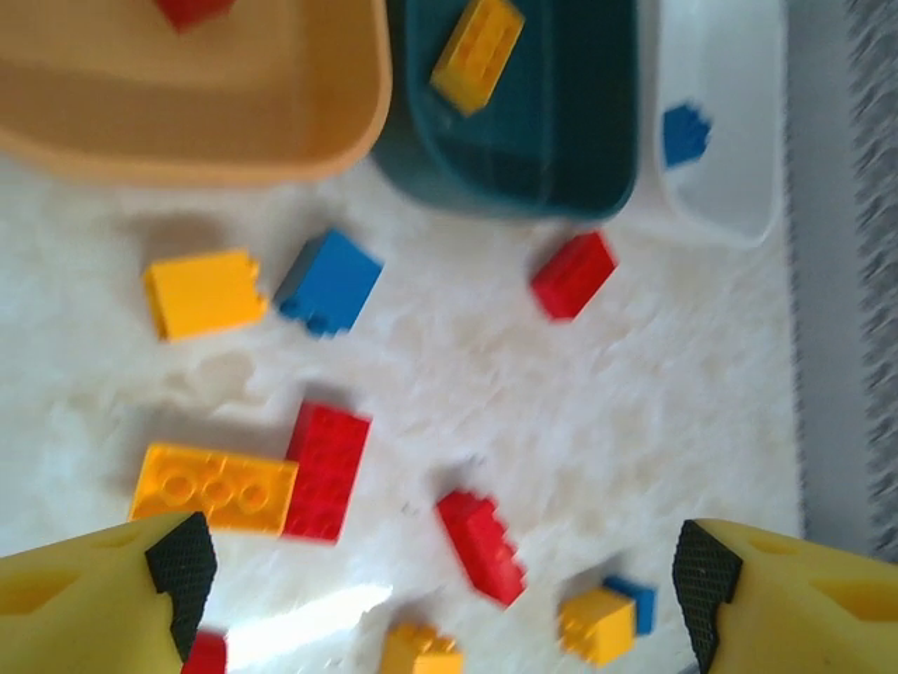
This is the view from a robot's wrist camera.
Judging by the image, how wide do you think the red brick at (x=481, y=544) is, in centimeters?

3.1 cm.

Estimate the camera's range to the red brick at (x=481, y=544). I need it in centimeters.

30.3 cm.

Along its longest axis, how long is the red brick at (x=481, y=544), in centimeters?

7.0 cm.

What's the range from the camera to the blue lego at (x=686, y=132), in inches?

16.0 in.

